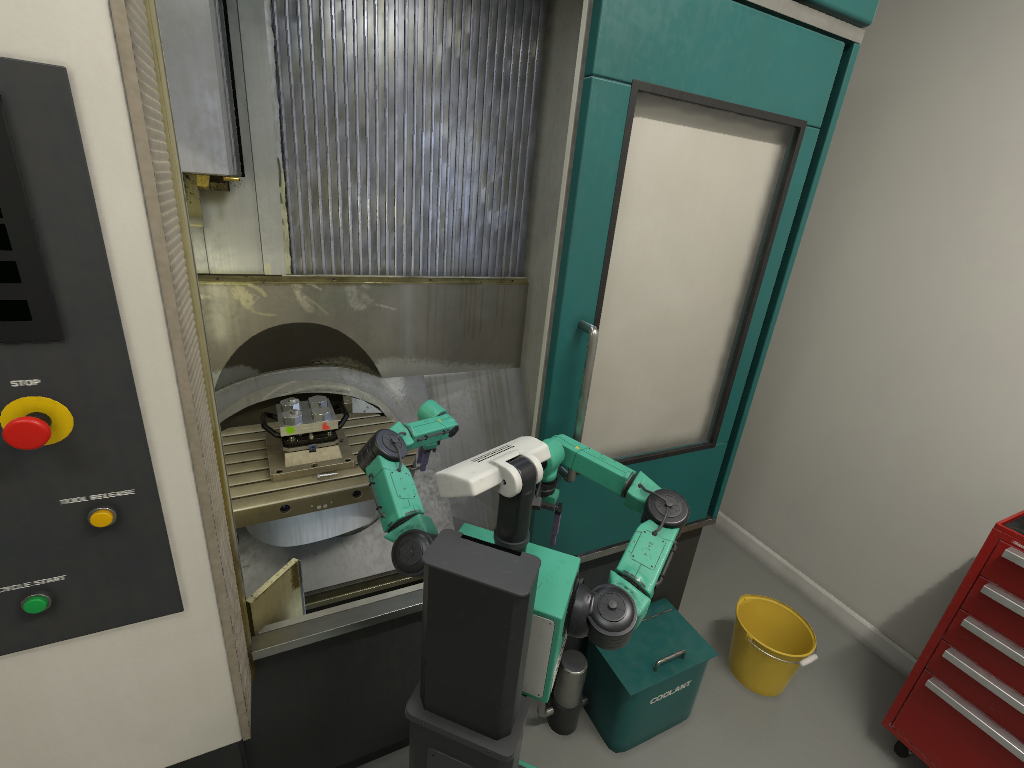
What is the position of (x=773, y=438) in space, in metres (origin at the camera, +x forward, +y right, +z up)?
(2.428, 1.325, -0.276)

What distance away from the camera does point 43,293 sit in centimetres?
58.5

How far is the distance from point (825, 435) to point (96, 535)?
2532 millimetres

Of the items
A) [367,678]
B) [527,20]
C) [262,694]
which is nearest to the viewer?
[262,694]

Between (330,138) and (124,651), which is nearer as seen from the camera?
(124,651)

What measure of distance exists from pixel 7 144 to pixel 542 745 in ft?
6.341

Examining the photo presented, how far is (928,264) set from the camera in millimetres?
1797

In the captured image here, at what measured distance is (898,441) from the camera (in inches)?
76.15

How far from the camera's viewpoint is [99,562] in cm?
73.3

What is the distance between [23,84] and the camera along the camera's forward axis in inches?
20.36

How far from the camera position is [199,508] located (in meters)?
0.774

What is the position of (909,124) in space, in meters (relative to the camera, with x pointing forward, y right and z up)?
(1.812, 1.503, 0.981)

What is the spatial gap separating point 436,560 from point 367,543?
42.40 inches

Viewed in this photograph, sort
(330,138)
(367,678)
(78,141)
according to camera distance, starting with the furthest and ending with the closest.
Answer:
(330,138) → (367,678) → (78,141)

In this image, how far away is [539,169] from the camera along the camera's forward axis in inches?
74.27

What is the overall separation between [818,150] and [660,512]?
1.058 meters

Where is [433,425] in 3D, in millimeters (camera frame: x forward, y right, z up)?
(1288, -211, -112)

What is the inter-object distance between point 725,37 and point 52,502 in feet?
4.815

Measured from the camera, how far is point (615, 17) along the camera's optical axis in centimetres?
90.4

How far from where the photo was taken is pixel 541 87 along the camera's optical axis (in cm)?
182.2

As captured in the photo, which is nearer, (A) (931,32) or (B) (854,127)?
(A) (931,32)

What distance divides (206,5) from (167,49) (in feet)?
0.493

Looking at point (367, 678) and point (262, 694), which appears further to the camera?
point (367, 678)
